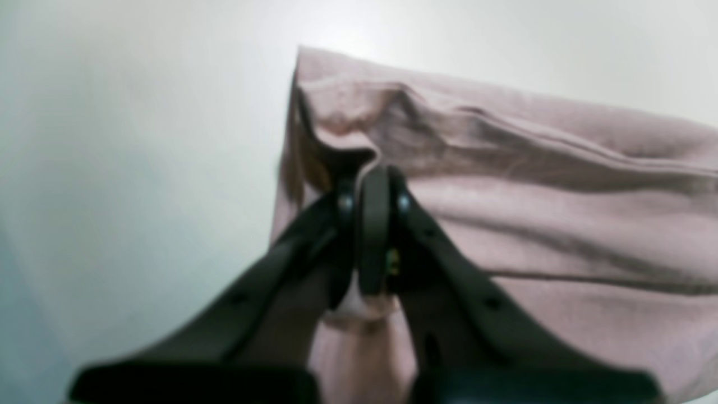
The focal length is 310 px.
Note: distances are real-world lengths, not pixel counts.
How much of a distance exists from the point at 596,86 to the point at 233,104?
152 mm

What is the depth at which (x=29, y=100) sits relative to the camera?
94 millimetres

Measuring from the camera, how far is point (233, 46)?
10.6 cm

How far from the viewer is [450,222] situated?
121mm

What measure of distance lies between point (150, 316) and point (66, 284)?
0.088 ft

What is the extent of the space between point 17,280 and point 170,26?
0.310 ft

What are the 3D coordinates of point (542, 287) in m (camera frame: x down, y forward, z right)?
(0.034, 0.127, 0.074)

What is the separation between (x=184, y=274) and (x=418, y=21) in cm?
12.6

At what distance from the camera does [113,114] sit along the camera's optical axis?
0.099 meters

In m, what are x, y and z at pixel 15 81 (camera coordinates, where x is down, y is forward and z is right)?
(-0.039, 0.093, -0.110)

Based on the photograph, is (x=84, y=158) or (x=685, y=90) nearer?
(x=84, y=158)

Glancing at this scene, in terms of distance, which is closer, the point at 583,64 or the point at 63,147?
the point at 63,147

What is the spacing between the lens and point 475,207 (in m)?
0.123

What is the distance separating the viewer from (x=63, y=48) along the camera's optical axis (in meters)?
0.096

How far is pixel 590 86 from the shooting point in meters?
0.133

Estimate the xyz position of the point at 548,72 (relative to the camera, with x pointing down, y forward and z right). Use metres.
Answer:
(-0.057, 0.130, 0.079)

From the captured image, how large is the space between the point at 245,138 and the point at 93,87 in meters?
0.050

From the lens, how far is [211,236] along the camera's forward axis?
0.104 metres

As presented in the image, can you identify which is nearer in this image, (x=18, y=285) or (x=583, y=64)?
(x=18, y=285)

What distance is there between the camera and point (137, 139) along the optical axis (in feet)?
0.327

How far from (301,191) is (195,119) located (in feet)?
0.140
